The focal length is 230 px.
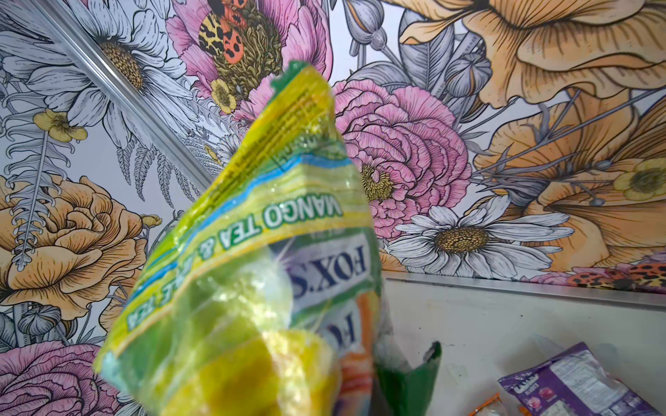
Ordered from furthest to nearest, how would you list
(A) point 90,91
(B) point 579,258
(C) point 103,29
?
(A) point 90,91 → (C) point 103,29 → (B) point 579,258

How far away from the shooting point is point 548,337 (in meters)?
0.433

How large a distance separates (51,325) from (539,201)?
911 mm

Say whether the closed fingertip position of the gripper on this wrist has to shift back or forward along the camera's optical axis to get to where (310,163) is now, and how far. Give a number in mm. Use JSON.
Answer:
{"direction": "back", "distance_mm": 29}

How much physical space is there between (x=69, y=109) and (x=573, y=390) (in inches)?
39.43

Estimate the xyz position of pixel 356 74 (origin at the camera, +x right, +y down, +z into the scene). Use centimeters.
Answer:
(4.5, -20.6, 35.0)

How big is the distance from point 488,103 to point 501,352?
0.427m

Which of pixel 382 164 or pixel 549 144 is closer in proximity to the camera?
pixel 549 144

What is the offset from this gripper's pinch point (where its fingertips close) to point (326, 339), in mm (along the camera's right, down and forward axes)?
(1, -24, -38)

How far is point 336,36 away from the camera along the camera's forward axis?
0.326m

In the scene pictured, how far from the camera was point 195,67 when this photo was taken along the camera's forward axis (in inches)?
17.73

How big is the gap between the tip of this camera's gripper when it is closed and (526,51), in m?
0.367

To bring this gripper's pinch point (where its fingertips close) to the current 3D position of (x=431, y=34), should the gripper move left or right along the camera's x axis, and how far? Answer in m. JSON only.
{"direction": "right", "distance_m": 0.131}

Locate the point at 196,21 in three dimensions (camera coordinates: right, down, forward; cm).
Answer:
(-21.5, -31.0, 38.8)

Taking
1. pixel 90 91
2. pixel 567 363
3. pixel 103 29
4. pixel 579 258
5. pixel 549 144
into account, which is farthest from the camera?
pixel 90 91

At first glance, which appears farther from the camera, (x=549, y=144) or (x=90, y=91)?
(x=90, y=91)

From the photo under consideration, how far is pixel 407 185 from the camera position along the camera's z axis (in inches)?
17.93

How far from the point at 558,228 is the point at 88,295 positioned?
916mm

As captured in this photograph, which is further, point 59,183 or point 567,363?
point 59,183

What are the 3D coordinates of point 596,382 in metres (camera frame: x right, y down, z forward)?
(0.375, 0.208, 0.321)

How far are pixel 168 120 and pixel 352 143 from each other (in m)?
0.484

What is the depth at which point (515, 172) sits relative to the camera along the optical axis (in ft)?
1.181

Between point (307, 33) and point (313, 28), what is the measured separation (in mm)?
12

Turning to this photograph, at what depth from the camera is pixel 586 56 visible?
250mm

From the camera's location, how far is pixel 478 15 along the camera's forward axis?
10.23 inches

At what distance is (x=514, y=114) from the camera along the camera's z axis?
1.014 feet

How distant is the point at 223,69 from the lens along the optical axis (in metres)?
0.431
